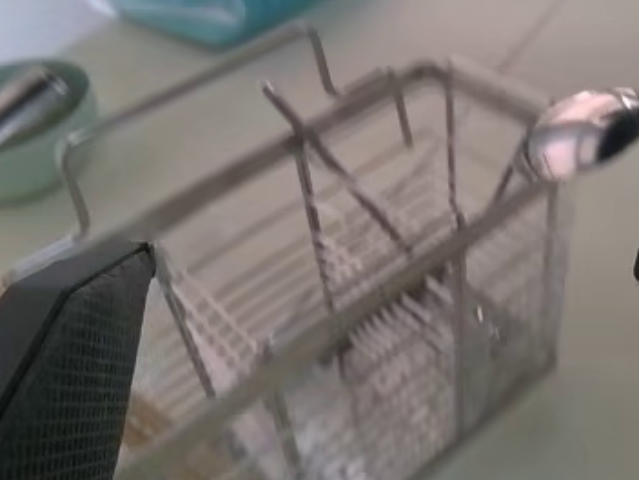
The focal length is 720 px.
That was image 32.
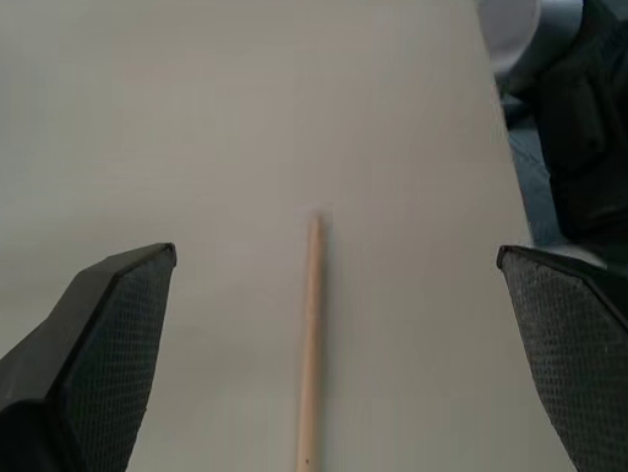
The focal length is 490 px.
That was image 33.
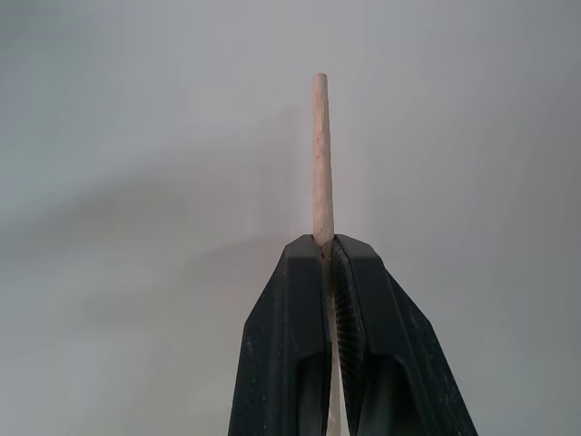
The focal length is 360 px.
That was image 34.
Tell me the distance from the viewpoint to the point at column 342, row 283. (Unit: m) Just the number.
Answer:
0.077
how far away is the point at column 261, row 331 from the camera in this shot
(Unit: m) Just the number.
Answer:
0.064
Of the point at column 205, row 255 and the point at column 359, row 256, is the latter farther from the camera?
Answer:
no
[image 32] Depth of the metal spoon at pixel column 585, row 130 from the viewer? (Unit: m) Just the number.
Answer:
0.204
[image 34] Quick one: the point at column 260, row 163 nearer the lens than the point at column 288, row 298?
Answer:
no
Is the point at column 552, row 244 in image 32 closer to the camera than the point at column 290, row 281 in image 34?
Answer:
no
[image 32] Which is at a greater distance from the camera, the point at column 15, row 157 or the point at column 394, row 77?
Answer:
point at column 15, row 157
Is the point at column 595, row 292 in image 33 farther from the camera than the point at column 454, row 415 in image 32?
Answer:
no
